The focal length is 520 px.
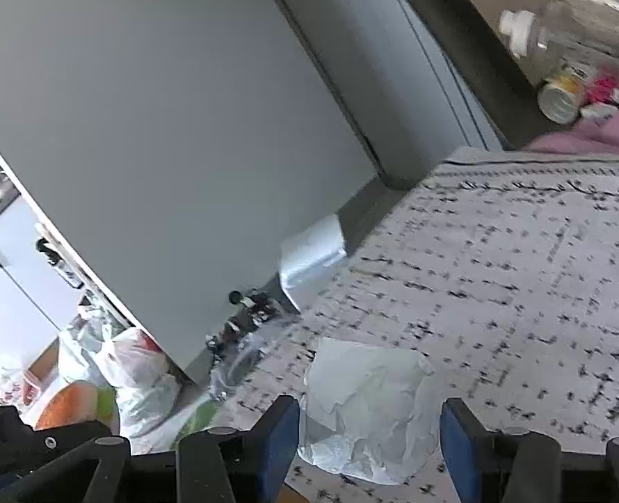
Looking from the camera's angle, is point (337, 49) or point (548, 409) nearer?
point (548, 409)

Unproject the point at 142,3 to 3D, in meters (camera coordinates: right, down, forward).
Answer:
(-0.464, -0.671, 1.246)

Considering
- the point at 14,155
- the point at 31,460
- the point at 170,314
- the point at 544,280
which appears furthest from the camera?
the point at 170,314

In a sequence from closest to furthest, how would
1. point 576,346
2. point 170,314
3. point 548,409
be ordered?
point 548,409 < point 576,346 < point 170,314

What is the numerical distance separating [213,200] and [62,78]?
55.1 cm

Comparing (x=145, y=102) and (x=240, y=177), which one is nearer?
(x=145, y=102)

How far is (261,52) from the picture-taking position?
146.6 centimetres

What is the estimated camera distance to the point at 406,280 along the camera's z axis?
514 mm

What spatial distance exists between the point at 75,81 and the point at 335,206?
890mm

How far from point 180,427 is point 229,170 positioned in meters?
0.732

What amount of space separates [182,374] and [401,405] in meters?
1.459

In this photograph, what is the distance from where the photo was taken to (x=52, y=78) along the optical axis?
1.163 m

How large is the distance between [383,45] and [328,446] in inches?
52.68

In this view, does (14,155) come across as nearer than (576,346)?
No

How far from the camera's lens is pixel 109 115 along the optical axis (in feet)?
4.140

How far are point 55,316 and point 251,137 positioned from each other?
1500 mm

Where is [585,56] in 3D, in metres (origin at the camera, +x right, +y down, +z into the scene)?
(0.379, -0.283, 0.622)

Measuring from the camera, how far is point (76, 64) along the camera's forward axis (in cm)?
118.7

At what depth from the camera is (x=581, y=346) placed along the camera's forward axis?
0.338 m

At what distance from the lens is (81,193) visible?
1251mm

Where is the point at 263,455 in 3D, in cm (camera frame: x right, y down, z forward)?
(-1.0, 4.0, 9.7)

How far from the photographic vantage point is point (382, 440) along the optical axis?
12.5 centimetres

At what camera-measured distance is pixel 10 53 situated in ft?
3.570
